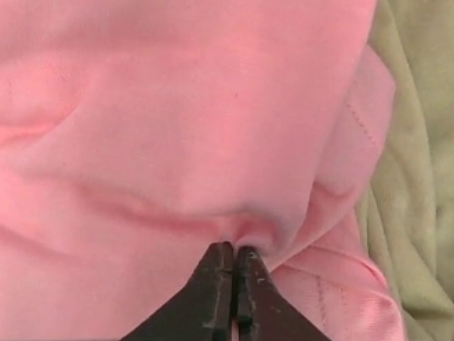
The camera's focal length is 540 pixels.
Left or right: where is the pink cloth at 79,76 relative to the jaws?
Easy: left.
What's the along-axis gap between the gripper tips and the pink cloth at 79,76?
Roughly 4.0 centimetres.
